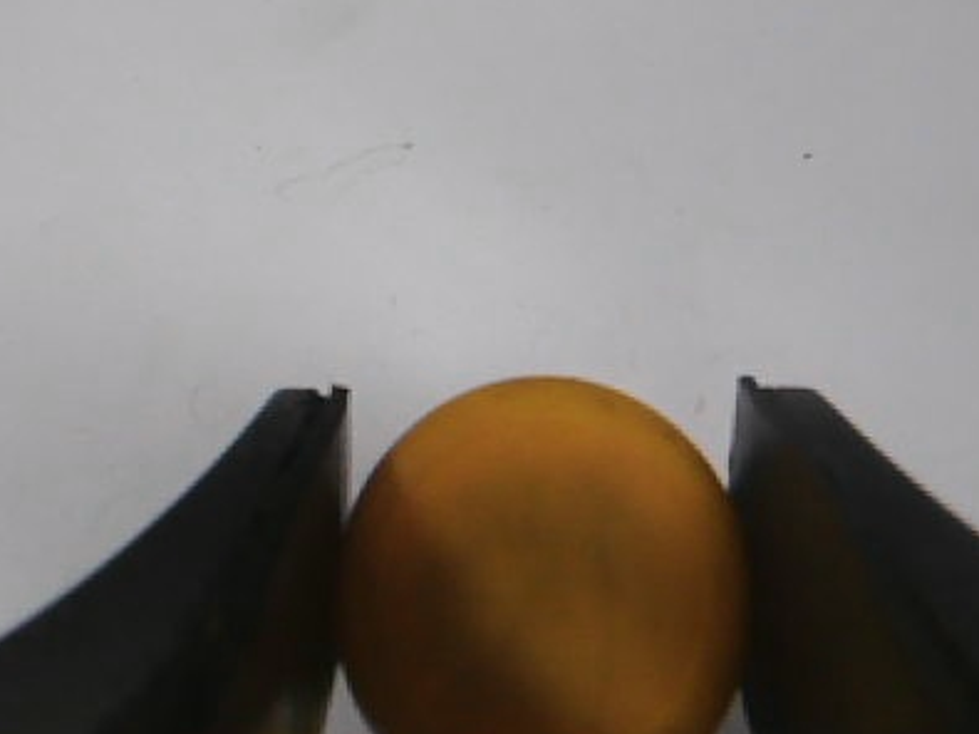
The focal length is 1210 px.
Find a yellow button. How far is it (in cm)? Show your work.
Pixel: (544, 593)
Edge pixels: (340, 600), (744, 600)
Apparent span = 744 − 340 = 404 px
Actual span ≈ 3.7 cm
Distance from the camera = focal length × actual span ÷ apparent span = 1210 × 3.7 ÷ 404 = 11.1 cm
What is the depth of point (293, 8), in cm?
21.6
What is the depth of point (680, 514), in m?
0.110
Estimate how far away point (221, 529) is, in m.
0.090
